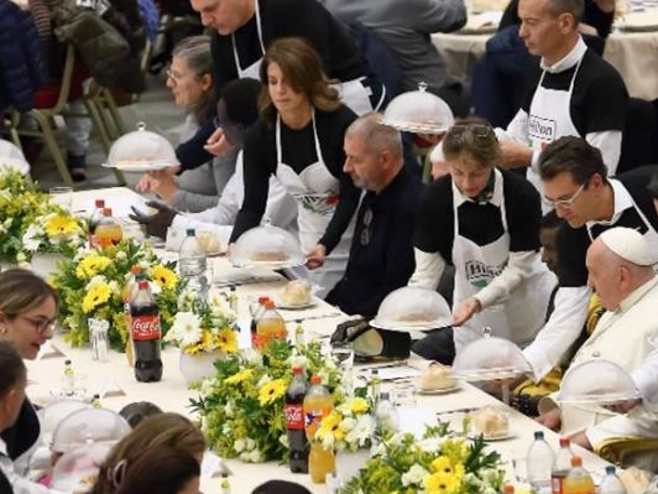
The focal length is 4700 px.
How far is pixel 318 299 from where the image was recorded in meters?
16.9

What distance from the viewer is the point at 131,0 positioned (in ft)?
81.8

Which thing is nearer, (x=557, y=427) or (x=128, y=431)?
(x=128, y=431)

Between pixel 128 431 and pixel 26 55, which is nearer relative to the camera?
pixel 128 431

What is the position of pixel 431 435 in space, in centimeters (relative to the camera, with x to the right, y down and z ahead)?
(26, 49, 1213)

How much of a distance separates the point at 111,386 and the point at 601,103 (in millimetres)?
3865

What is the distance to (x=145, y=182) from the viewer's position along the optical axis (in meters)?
19.6

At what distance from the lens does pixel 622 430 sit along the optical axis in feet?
45.0

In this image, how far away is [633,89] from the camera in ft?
74.5

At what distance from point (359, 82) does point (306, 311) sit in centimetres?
406

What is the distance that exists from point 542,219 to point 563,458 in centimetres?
510

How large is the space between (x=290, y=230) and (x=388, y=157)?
5.48 ft

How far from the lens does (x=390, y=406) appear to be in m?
13.1

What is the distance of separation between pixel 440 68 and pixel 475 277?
21.1 ft

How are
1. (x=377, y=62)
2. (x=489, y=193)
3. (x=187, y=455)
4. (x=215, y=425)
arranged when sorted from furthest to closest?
(x=377, y=62)
(x=489, y=193)
(x=215, y=425)
(x=187, y=455)

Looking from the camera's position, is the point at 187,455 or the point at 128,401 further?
the point at 128,401

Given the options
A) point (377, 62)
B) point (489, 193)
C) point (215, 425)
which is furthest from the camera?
point (377, 62)

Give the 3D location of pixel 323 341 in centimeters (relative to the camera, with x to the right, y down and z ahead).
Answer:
(-2, 31, 1533)

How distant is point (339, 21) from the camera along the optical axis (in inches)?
822

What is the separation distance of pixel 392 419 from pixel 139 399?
5.70ft

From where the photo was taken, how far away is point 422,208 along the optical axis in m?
16.3

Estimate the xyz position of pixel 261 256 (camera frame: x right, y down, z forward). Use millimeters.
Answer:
(-223, 33, 15566)

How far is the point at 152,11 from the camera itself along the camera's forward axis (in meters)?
27.2
